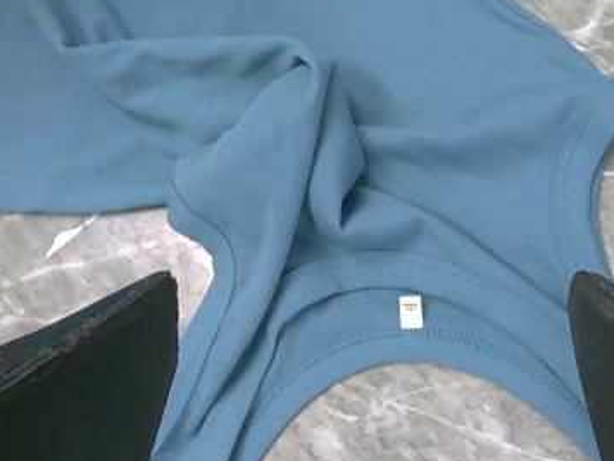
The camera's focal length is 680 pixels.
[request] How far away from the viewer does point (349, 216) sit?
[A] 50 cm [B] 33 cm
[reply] [B] 33 cm
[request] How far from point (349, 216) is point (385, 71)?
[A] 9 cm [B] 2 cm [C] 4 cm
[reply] [A] 9 cm
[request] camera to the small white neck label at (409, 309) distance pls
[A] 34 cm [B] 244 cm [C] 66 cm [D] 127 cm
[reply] [A] 34 cm
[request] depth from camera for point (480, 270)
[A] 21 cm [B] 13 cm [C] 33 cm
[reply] [C] 33 cm
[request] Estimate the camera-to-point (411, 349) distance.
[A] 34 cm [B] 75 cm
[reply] [A] 34 cm
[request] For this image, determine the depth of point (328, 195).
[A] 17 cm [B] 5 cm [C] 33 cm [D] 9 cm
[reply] [C] 33 cm
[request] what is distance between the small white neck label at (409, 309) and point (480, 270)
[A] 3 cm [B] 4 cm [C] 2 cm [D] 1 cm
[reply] [B] 4 cm
